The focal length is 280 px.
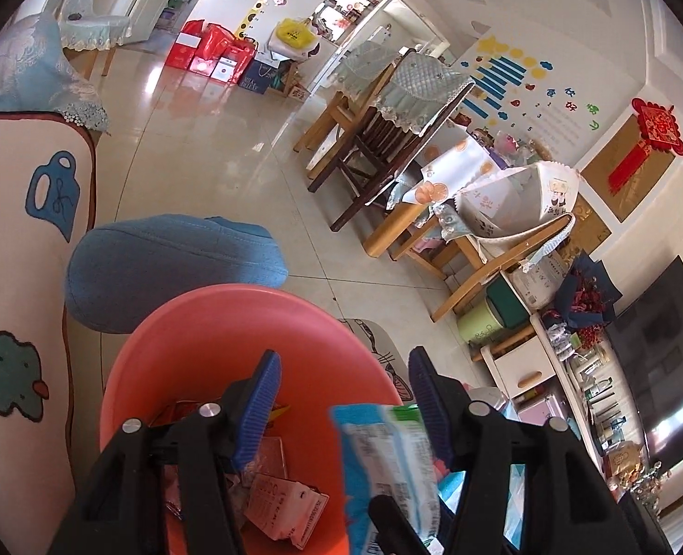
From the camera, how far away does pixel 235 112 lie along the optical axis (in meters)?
1.70

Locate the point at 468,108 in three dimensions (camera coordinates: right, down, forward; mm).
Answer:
(1016, -1374, 1825)

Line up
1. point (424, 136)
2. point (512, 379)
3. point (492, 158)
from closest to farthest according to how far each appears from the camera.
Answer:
point (424, 136)
point (492, 158)
point (512, 379)

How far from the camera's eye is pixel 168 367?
0.16 m

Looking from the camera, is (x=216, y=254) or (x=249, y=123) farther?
(x=249, y=123)

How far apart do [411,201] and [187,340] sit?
1.19m

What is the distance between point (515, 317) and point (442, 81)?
1.21 m

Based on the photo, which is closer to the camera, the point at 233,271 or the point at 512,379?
the point at 233,271

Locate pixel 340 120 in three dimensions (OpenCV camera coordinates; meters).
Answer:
(-0.007, -0.933, 1.498)

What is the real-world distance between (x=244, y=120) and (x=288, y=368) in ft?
6.49

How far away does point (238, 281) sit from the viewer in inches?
10.90

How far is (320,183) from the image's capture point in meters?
1.46

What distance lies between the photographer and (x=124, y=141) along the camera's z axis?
87.9 cm

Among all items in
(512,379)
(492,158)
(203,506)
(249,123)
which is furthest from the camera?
(249,123)

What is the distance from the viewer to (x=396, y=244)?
1.62 metres

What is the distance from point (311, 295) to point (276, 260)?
0.70 meters

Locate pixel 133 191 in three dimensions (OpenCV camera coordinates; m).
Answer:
(-0.752, -0.315, 0.787)

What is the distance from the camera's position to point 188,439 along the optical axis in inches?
2.42

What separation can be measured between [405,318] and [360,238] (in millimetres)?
495

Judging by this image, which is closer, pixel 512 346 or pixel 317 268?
pixel 317 268

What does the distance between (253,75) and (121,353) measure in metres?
2.90

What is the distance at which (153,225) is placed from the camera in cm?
20.9

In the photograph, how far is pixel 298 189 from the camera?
4.760 feet
